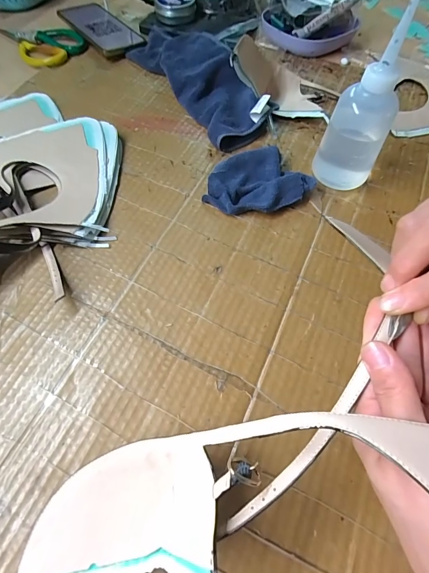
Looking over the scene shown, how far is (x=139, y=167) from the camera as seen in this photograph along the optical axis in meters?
0.383

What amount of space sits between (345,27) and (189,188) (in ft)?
1.332

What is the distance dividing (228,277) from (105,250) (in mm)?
130

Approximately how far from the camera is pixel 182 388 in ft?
0.860

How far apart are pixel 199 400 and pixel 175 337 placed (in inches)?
2.26

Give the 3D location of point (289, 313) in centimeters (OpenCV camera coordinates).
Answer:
(7.0, 2.5, 29.5)

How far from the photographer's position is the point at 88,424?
0.817 ft

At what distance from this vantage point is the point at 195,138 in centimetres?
40.9

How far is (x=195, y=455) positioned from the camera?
207mm

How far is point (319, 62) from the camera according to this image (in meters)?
0.495

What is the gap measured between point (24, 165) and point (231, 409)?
346 mm

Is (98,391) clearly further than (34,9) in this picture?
No

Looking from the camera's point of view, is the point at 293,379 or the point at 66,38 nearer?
the point at 293,379

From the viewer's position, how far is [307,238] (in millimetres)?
337

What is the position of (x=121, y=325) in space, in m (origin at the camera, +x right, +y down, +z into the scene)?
(-0.084, 0.036, 0.287)

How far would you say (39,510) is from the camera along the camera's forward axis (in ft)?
0.726

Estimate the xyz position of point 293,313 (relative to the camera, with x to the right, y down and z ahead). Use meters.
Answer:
(0.073, 0.025, 0.295)

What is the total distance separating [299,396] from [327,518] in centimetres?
8.0

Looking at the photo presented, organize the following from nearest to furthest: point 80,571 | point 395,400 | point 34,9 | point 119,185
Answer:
point 395,400
point 80,571
point 119,185
point 34,9

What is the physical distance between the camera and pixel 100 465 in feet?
0.759

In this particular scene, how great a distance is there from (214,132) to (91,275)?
8.95 inches

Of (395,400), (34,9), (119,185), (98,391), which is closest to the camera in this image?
(395,400)

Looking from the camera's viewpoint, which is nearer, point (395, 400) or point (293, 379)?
point (395, 400)
